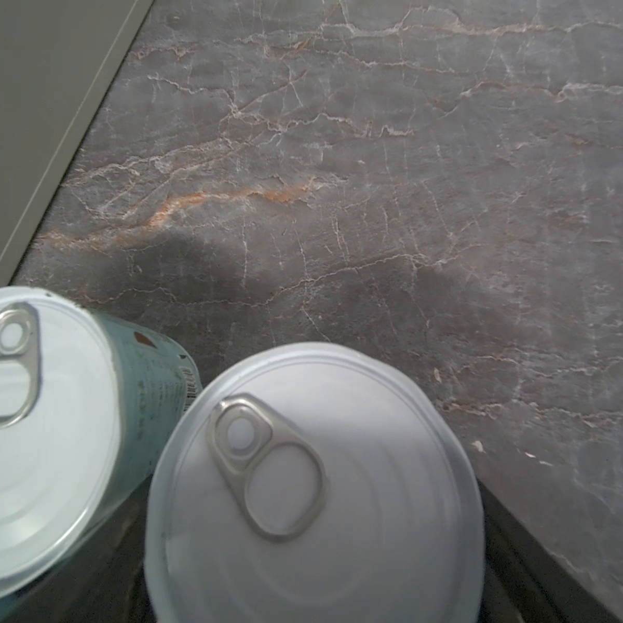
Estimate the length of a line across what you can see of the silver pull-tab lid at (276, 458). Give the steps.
Real size ≈ 2.0 cm
Edges: (228, 485), (307, 442)
Size in pixels = √((307 − 228)² + (485 − 442)²) = 90 px
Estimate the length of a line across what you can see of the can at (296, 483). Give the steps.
Real size ≈ 7.4 cm
Edges: (151, 483), (476, 483)
Size in pixels = 476 − 151 = 325 px
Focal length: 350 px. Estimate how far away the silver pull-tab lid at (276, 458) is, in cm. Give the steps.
Distance from the camera = focal length × real size ÷ size in pixels = 350 × 2.0 ÷ 90 = 7.8 cm
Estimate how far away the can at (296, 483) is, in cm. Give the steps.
Distance from the camera = focal length × real size ÷ size in pixels = 350 × 7.4 ÷ 325 = 8.0 cm
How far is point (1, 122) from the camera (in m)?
0.15
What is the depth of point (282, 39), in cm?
20.0
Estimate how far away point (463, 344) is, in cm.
15.2
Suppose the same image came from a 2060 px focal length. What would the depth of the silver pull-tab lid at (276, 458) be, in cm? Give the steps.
Distance from the camera = focal length × real size ÷ size in pixels = 2060 × 2.0 ÷ 90 = 45.8 cm
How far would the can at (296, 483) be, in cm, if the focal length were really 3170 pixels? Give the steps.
Distance from the camera = focal length × real size ÷ size in pixels = 3170 × 7.4 ÷ 325 = 72.2 cm
